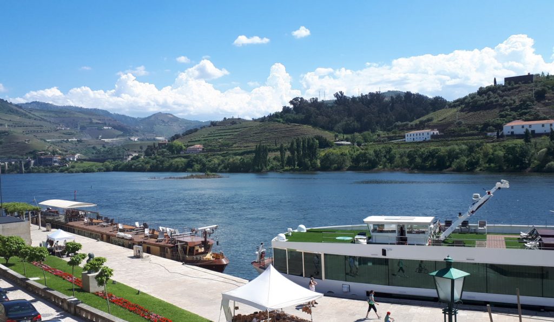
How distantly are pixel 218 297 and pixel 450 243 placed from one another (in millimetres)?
11955

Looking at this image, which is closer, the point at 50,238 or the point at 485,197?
the point at 485,197

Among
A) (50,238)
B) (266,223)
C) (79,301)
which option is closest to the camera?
(79,301)

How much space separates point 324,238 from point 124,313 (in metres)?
11.2

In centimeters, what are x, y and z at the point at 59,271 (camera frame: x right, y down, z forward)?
(-1269, 643, 2697)

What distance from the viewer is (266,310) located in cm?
1695

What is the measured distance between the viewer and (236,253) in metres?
41.2

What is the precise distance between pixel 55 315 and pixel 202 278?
984 centimetres

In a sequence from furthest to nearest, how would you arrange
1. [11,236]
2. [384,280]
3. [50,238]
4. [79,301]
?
[50,238] → [11,236] → [384,280] → [79,301]

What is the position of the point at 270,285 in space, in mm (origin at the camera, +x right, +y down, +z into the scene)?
(-239, 4785, 17797)

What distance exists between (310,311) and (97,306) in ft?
30.7

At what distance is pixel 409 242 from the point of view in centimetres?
2303

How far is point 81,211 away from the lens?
54281mm

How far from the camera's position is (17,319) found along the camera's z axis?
1630 cm

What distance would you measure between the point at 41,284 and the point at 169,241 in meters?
14.0

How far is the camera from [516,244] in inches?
880

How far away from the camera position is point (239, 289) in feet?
59.7

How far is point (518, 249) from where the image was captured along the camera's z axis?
20.5 meters

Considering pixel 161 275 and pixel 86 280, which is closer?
pixel 86 280

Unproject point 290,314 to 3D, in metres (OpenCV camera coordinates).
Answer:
(0.62, 6.85, 20.70)

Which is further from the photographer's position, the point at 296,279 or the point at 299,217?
the point at 299,217

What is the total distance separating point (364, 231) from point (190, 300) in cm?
1097

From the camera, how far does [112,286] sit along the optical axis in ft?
79.0
